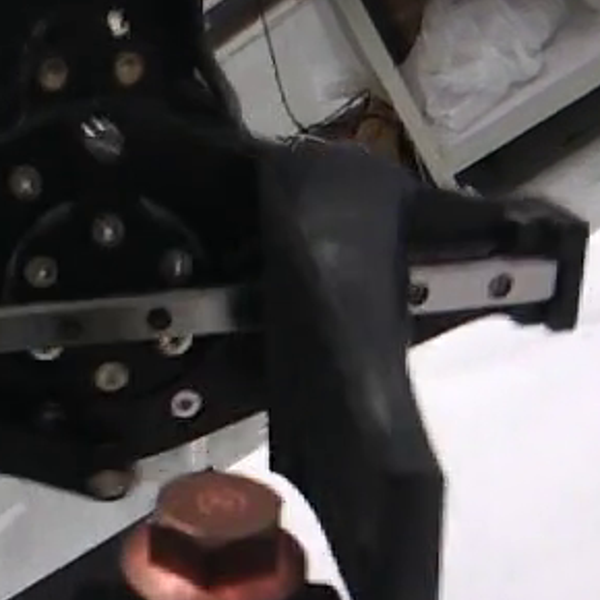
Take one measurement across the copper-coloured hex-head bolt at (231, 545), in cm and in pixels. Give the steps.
Physical size ≈ 1.9 cm
Edge pixels: (127, 545), (296, 545)
Size in pixels = 296 - 127 = 169 px
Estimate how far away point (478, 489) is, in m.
0.555
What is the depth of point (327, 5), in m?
2.380
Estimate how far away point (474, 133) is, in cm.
242.7
